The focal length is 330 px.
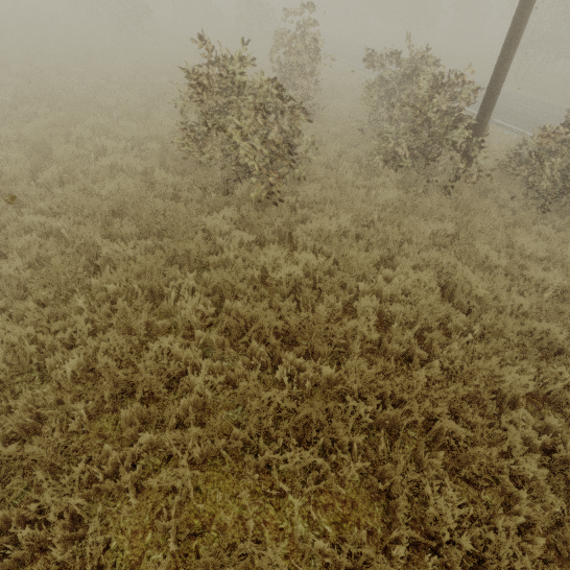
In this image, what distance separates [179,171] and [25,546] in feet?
22.2

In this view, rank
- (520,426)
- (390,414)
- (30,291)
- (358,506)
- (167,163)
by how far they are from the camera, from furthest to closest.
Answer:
1. (167,163)
2. (30,291)
3. (520,426)
4. (390,414)
5. (358,506)

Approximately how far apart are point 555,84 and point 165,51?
82.6 feet

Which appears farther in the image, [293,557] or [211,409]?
[211,409]

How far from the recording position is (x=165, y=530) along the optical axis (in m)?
3.12

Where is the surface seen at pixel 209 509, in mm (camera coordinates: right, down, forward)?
(-725, 2135, 3272)

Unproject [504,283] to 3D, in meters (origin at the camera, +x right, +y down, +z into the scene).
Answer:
(3.44, -0.04, 5.33)

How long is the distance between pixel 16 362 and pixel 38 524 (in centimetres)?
176

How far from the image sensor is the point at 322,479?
11.8ft

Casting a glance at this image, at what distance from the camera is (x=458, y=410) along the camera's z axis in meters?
4.08

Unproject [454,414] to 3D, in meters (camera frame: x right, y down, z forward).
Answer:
(2.11, 1.61, 4.30)

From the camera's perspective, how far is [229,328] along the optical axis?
468 centimetres

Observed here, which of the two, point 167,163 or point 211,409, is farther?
point 167,163

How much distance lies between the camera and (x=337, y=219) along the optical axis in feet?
20.7

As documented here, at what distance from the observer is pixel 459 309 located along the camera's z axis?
5.64m

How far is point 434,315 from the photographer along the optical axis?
501 centimetres

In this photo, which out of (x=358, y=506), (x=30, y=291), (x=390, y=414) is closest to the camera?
(x=358, y=506)

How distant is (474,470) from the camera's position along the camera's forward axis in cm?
364

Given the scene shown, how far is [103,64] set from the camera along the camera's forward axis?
13118mm

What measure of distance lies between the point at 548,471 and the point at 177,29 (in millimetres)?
29386

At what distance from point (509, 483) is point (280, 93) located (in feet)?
19.9

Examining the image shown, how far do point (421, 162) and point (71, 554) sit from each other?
31.9 feet

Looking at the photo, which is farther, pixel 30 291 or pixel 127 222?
pixel 127 222
